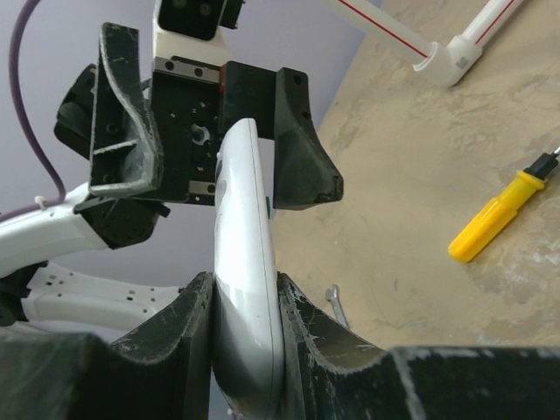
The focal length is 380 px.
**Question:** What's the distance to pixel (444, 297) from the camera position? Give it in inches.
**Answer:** 12.6 in

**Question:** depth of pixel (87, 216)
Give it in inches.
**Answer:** 13.7 in

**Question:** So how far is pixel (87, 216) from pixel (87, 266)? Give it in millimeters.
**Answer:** 462 mm

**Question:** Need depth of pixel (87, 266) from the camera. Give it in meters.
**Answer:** 0.745 m

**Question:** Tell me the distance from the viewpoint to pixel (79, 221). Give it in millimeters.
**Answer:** 354 mm

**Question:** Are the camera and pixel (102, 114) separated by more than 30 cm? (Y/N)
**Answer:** N

